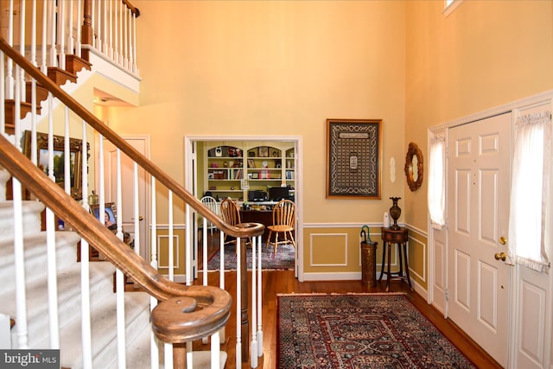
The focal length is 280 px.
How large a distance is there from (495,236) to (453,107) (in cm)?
139

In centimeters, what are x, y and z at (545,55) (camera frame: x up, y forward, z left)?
(87, 191, -183)

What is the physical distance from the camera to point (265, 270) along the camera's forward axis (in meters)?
4.59

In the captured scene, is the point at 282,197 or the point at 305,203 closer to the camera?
the point at 305,203

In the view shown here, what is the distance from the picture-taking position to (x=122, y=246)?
0.90 meters

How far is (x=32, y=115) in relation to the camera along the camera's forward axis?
1.83m

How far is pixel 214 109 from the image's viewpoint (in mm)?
4102

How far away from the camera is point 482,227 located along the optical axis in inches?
99.3

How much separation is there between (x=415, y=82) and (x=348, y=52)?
1.03 meters

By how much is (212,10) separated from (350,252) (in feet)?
13.3

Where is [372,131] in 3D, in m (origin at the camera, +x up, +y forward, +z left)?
(0.78, 4.14, -1.42)

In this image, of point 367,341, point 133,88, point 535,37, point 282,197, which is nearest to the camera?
point 535,37

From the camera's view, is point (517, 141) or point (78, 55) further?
point (78, 55)

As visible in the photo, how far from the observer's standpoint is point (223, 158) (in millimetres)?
7871

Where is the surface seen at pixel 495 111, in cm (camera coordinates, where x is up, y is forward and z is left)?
(61, 235, -183)

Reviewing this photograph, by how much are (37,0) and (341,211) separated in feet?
16.2

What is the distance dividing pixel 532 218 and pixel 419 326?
1.56 meters

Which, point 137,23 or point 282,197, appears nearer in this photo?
point 137,23

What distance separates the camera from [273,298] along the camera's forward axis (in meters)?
3.53

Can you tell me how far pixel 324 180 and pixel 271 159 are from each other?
3905mm

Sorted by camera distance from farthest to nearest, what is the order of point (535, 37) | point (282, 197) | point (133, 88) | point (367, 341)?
point (282, 197) → point (133, 88) → point (367, 341) → point (535, 37)

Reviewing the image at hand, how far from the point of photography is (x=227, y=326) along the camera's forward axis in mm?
2936

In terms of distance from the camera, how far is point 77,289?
163cm
